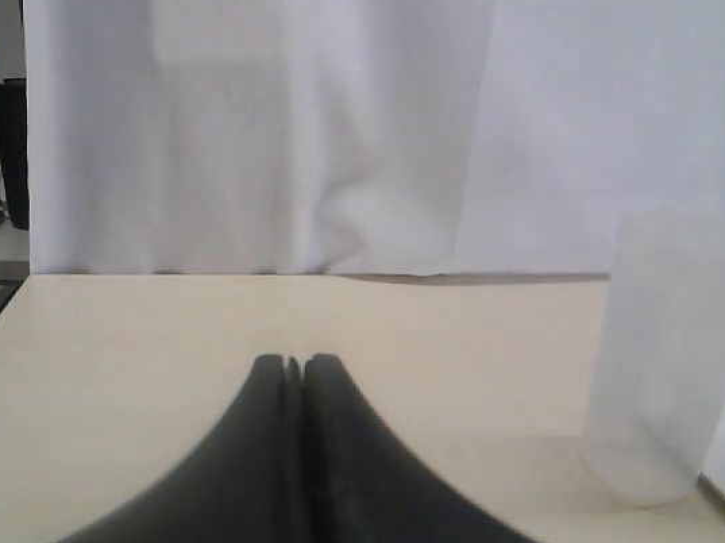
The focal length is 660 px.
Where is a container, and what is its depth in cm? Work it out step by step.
Location: (670, 346)
Opposite edges: (642, 504), (694, 214)
Apparent size = sqrt((694 - 642)^2 + (504 - 214)^2) = 295 px
True size: about 17.0 cm
Distance from the camera = focal length * true size / apparent size = 660 * 17.0 / 295 = 38.0 cm
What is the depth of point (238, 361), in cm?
52.6
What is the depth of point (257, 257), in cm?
66.9
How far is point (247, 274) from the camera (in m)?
0.675
